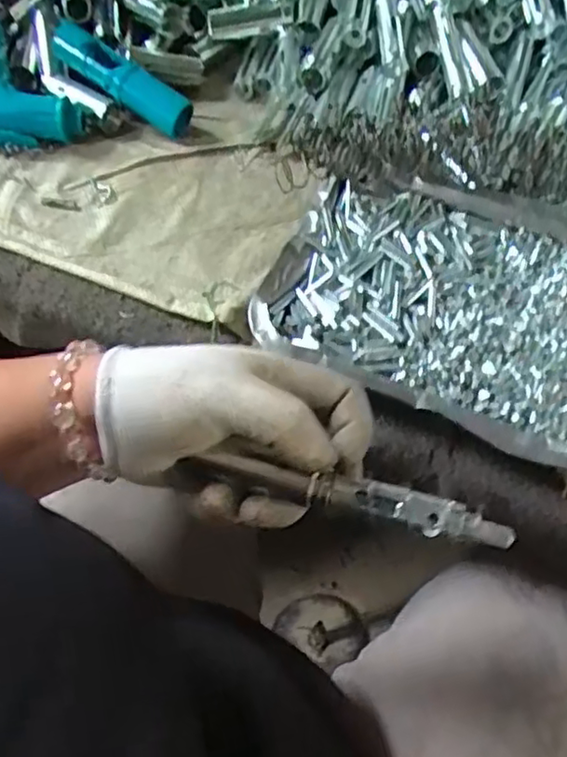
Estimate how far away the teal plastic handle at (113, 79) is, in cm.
51.3
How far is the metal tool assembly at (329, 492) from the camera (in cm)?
30.1
